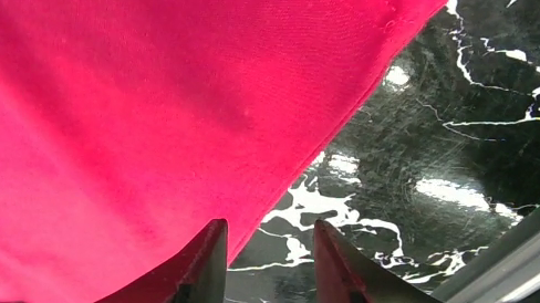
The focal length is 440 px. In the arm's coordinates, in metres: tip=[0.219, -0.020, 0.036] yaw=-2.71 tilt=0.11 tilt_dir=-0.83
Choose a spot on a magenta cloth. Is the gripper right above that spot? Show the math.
Magenta cloth: pixel (135, 70)
Where the gripper would land: (272, 174)
Offset right in the image ≈ -0.043 m
Offset up in the image ≈ 0.046 m
Image right, in the arm's axes = (cos(yaw), sin(yaw)) = (cos(-2.71), sin(-2.71)) = (-0.908, -0.418)
Image up, in the arm's axes = (-sin(yaw), cos(yaw)) = (0.418, -0.908)
Move = offset right × image right + offset up × image up = -0.043 × (-0.908, -0.418) + 0.046 × (0.418, -0.908) = (0.058, -0.024) m
New position = tip + move = (0.219, -0.020) + (0.058, -0.024) = (0.277, -0.044) m
Distance to move = √(0.058² + (-0.024)²) = 0.063 m
Lined up (within 0.02 m)? 0.063 ≥ 0.02, so no
